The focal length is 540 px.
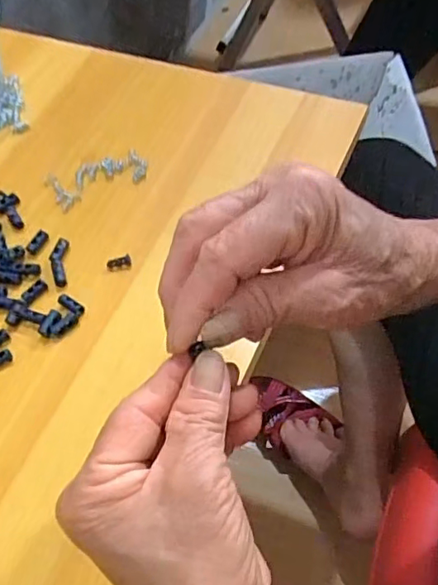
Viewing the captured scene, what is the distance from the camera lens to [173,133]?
18.46 inches

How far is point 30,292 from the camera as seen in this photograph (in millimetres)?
381

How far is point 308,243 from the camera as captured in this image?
0.219m

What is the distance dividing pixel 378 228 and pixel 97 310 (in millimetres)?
209

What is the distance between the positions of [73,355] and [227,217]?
171 mm

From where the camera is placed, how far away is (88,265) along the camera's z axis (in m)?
0.391

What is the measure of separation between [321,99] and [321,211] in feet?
0.906

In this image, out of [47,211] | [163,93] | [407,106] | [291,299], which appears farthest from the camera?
[407,106]

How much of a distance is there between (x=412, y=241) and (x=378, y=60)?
2.297ft

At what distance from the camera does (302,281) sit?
0.734 feet

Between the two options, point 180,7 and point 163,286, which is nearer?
point 163,286

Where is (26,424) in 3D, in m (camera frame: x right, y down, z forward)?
(-0.116, 0.081, 0.326)

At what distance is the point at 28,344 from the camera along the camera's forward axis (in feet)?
1.176

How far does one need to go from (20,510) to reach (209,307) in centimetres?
17.7

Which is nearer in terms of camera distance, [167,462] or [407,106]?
[167,462]

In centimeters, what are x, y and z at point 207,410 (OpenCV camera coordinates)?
(-0.5, 4.8, 21.2)

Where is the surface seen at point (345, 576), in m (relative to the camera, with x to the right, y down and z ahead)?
(0.177, 0.395, 0.691)

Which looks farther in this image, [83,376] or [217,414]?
[83,376]

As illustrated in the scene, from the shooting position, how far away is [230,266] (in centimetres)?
21.3

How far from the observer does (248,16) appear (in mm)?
1327

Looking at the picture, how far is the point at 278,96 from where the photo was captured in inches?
18.72

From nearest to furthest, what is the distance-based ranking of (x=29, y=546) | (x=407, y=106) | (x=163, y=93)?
(x=29, y=546) < (x=163, y=93) < (x=407, y=106)

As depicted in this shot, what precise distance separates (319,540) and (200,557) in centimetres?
61.8
